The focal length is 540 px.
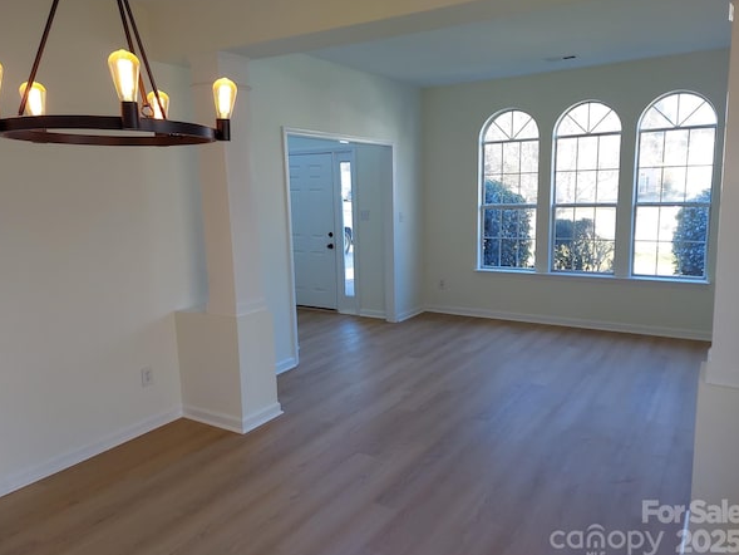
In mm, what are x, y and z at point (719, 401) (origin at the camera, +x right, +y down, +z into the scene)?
(1348, 476, 2085)

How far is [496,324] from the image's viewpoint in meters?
6.05

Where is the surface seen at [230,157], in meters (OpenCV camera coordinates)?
(-0.85, -0.73, 3.31)

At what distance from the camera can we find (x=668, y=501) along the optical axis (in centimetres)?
261

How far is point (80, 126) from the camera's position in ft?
4.77

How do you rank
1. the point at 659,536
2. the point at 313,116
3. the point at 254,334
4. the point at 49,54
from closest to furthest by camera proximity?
1. the point at 659,536
2. the point at 49,54
3. the point at 254,334
4. the point at 313,116

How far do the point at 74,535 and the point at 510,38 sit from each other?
4298mm

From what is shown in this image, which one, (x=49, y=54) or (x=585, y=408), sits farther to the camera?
(x=585, y=408)

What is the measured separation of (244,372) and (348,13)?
2.18 metres

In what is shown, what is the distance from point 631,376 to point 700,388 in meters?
2.36

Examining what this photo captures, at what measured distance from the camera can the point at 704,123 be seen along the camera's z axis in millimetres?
5007

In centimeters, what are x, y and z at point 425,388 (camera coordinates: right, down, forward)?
(43, 85, 416)

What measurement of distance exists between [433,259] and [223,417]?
3.74m

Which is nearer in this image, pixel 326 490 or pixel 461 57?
pixel 326 490

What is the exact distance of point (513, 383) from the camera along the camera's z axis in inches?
165

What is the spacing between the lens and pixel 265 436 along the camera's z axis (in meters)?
3.40

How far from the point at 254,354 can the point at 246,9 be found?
6.76 ft

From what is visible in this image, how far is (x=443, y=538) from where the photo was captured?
2.38 metres

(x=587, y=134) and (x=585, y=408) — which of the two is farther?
(x=587, y=134)

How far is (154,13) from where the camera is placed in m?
3.33

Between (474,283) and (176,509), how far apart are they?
4464 mm

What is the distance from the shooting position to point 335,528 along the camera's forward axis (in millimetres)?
2466

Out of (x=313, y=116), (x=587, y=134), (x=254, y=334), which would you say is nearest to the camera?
(x=254, y=334)
